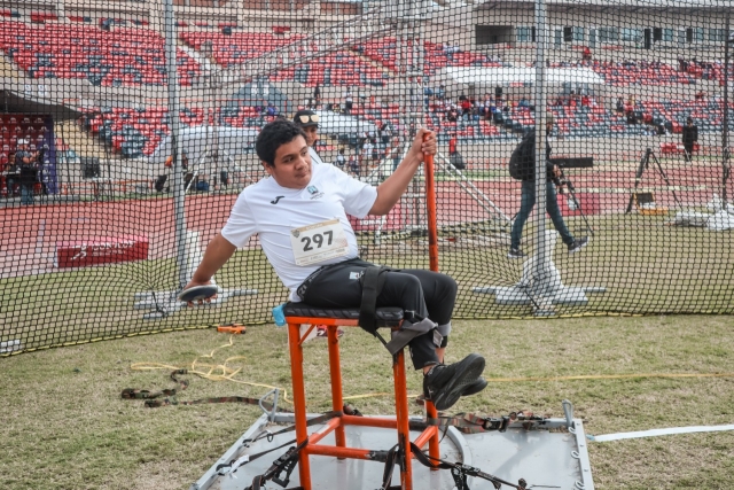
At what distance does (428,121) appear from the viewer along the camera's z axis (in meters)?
14.8

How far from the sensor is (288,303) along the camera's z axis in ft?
11.4

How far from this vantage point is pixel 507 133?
526 inches

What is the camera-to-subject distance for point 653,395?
15.8ft

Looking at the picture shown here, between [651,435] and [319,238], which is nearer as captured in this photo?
[319,238]

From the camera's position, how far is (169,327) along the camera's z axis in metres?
6.93

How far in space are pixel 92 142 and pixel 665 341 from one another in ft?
42.1

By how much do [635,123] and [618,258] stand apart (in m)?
6.49

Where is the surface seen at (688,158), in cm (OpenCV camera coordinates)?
(623, -167, 1493)

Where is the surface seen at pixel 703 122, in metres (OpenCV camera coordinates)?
(7.27, -2.65, 16.66)

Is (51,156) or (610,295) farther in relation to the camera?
(51,156)

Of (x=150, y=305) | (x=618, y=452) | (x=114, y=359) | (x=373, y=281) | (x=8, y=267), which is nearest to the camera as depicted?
(x=373, y=281)

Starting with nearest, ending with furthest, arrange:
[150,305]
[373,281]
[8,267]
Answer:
[373,281] → [150,305] → [8,267]

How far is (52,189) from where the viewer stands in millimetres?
14430

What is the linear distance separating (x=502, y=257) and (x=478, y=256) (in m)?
0.31

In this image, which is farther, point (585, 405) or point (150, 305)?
point (150, 305)

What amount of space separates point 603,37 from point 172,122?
6093 mm

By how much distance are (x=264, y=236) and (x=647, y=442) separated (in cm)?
229

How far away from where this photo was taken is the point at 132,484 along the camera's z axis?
3.81 meters

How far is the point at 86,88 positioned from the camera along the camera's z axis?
54.9 feet

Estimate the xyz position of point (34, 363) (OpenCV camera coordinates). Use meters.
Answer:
(-2.57, 0.91, 5.97)

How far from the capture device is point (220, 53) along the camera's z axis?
20.5 meters

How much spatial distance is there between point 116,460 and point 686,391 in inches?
135
